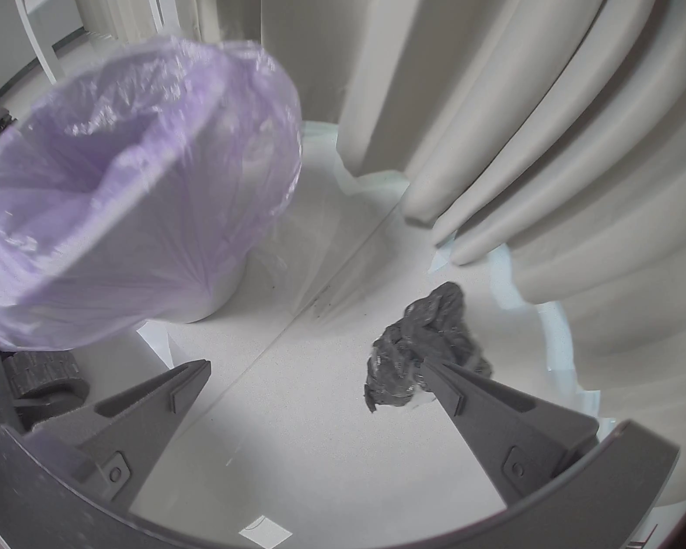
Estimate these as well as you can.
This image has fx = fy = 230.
### Depth of the point at x=406, y=166 minus depth of the point at x=466, y=137, in inches? Leave out the unit.
6.4

### Please compute the straight-line distance between the point at x=436, y=90 and the point at x=406, y=166. In inches, please. Leave out the unit.
5.7

### the camera and the point at x=436, y=90 less than 19 in apart? Yes or no?
Yes

### What's the camera depth reading for the point at x=312, y=452, in inches? Leave out the unit.
9.7

